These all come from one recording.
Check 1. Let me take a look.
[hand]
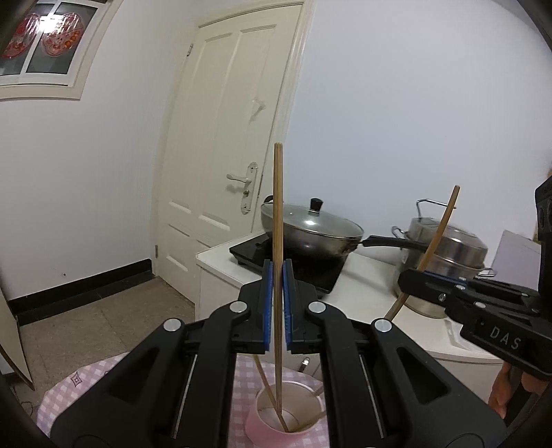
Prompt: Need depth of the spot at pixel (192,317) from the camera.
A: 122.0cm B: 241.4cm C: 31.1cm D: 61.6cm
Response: A

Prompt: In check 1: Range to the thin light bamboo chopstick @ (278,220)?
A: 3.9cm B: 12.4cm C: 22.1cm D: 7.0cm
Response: B

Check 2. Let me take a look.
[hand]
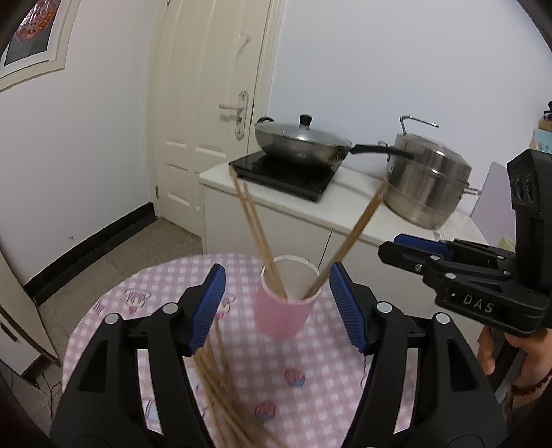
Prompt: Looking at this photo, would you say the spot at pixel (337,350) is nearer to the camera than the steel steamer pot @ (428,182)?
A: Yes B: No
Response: A

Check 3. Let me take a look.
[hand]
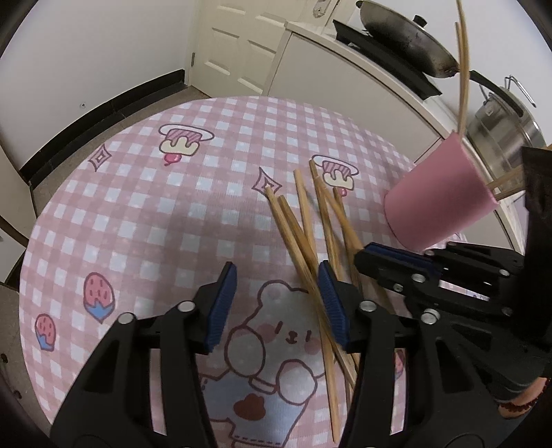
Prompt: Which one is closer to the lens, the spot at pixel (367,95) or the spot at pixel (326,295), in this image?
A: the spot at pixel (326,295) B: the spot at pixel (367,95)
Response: A

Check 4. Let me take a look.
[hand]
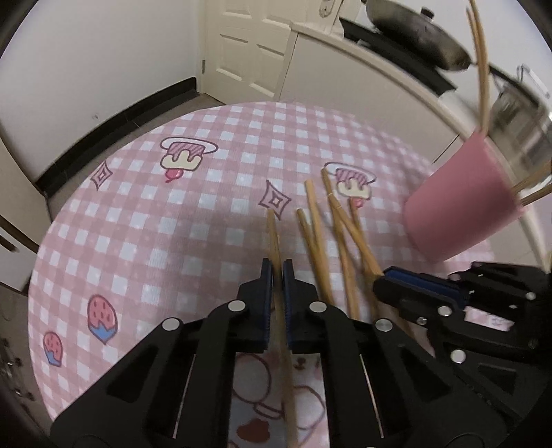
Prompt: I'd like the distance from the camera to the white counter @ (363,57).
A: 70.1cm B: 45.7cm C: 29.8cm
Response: C

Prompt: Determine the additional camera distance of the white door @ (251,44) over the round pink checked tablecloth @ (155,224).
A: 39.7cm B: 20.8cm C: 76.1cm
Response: C

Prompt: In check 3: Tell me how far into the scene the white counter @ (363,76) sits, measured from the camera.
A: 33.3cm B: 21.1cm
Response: A

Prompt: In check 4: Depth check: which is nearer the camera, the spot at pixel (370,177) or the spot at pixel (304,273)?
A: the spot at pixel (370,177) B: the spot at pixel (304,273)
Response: B

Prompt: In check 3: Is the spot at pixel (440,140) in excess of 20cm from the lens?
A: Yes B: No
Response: A

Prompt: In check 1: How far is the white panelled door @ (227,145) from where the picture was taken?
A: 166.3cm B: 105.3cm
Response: B

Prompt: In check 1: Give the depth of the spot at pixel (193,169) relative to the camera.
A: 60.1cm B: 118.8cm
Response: B

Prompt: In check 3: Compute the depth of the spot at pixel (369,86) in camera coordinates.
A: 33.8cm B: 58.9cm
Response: A

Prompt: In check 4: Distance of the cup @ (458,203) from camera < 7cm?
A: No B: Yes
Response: A

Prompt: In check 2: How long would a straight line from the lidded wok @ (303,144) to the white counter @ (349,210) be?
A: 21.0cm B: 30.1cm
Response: A

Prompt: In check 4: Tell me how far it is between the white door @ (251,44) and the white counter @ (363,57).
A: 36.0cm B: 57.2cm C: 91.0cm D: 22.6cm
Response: C

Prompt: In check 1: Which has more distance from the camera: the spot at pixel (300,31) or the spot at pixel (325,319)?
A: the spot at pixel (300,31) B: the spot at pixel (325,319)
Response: A

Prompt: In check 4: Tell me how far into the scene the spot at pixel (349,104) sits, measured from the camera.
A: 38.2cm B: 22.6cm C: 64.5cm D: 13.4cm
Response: A

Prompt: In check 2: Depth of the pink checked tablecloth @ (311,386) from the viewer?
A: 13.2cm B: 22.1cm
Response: B

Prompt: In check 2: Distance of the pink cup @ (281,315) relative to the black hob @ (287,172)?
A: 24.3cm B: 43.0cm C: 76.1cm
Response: B

